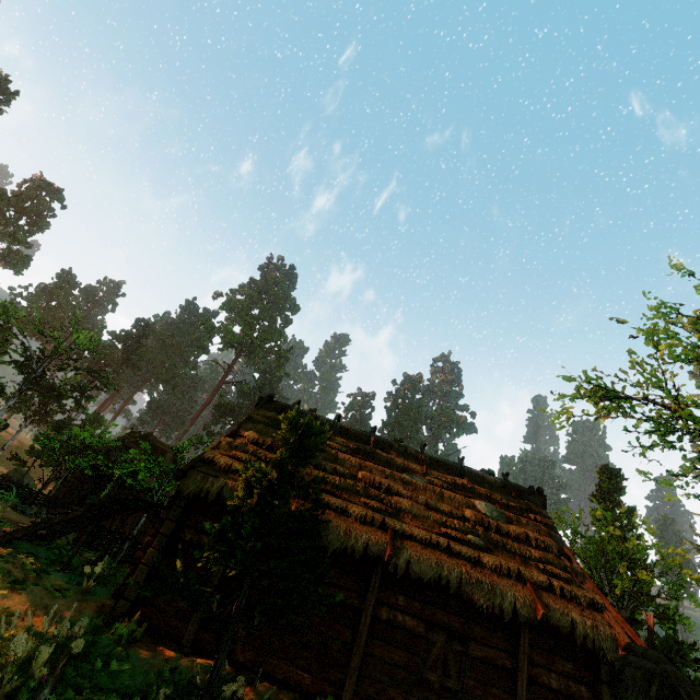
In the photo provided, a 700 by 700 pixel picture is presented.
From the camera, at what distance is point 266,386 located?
224ft

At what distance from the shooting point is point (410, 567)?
9.31m

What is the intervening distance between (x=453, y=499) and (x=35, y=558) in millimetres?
13048

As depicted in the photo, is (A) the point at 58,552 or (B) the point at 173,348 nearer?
(A) the point at 58,552

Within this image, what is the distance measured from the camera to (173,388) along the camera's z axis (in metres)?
66.5

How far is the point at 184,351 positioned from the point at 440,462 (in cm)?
6568

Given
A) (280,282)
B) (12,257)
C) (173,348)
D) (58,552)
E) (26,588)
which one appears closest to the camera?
(26,588)

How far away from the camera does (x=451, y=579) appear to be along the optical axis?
9297 millimetres

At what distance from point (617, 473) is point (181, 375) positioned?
69.7 metres

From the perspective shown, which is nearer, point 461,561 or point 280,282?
point 461,561

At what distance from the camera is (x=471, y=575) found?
9.21 metres

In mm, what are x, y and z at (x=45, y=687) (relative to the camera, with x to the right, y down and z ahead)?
(-5137, 5690, 5902)

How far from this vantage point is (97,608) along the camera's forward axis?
852 cm

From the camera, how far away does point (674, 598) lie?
86.4ft

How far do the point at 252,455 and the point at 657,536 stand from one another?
10706 cm

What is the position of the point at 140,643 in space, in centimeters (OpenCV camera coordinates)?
(-474, 665, 792)

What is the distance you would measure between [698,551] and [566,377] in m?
71.9

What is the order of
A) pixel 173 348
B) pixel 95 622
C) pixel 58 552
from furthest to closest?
pixel 173 348, pixel 58 552, pixel 95 622

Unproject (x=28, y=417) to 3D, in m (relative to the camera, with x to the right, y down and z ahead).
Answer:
(-35.63, 7.47, 38.84)

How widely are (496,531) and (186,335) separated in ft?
234

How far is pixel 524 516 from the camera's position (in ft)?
42.1

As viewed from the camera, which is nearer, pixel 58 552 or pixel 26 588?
pixel 26 588

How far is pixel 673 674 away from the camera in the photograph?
9617 mm
